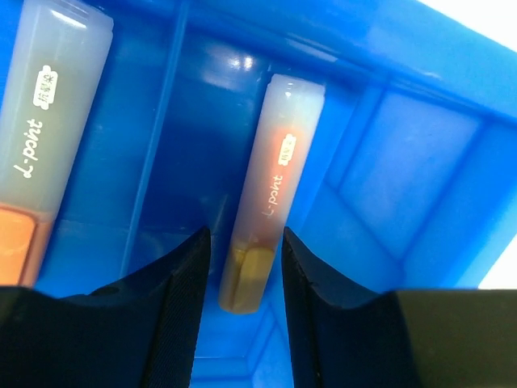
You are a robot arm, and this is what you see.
The blue tray at pixel (x=406, y=204) is located 7.1 centimetres from the end effector's fingertips.
